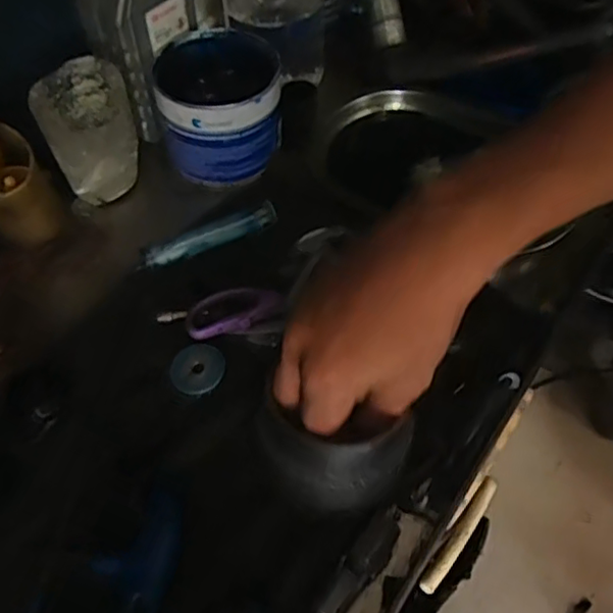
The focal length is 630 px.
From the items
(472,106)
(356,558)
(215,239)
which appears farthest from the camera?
(472,106)

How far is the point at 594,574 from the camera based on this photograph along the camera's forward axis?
3.790ft

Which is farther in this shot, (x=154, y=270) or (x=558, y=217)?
(x=154, y=270)

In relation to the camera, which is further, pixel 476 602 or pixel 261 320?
pixel 476 602

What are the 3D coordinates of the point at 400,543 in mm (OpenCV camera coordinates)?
(54, 136, 375)

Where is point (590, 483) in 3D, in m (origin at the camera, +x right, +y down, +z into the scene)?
(0.536, 0.335, 1.231)

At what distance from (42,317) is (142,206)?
0.139 metres

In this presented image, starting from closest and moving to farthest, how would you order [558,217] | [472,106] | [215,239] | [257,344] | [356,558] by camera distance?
[558,217] < [356,558] < [257,344] < [215,239] < [472,106]

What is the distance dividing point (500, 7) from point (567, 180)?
327 mm

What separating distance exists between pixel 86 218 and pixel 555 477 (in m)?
1.052

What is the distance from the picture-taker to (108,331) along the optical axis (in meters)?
0.459

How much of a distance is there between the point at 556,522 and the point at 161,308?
1006 millimetres

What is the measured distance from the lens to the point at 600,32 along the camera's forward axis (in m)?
0.508

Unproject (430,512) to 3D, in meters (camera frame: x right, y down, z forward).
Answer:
(0.072, 0.119, 0.377)

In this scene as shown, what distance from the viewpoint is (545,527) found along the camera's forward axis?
1.195 meters

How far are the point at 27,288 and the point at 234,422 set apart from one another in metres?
0.199

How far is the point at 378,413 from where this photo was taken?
345mm

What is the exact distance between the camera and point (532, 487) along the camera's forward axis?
122.8 cm

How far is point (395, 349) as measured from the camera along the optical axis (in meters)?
0.304

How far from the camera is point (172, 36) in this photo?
511mm

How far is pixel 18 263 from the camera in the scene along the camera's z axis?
48.7 centimetres

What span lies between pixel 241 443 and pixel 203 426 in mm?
28

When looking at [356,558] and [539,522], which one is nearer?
[356,558]
